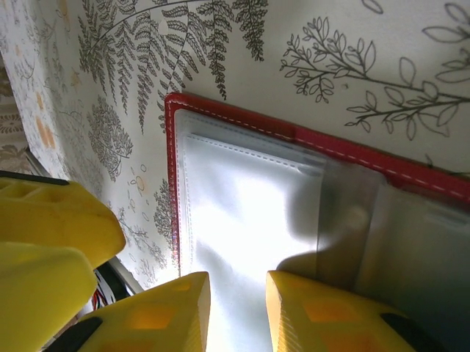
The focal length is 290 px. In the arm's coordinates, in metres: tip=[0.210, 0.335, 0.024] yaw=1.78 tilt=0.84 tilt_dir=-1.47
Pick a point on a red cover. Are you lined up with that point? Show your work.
Red cover: at (402, 172)
Spot straight below the gripper: (259, 272)
Error right in the image ≈ 0.037 m
Error up in the image ≈ 0.045 m
Image right, in the arm's axes = (cos(yaw), sin(yaw)) = (cos(1.78), sin(1.78)) = (-0.208, 0.978)
Image up, in the arm's axes = (-sin(yaw), cos(yaw)) = (-0.978, -0.208)
Move = error right × image right + error up × image up = 0.037 × (-0.208, 0.978) + 0.045 × (-0.978, -0.208) = (-0.052, 0.027) m
Goal = tip + move = (0.210, 0.335) + (-0.052, 0.027) = (0.158, 0.362) m
Length of the move = √((-0.052)² + 0.027²) = 0.059 m
Lined up (within 0.02 m)? 0.059 ≥ 0.02, so no
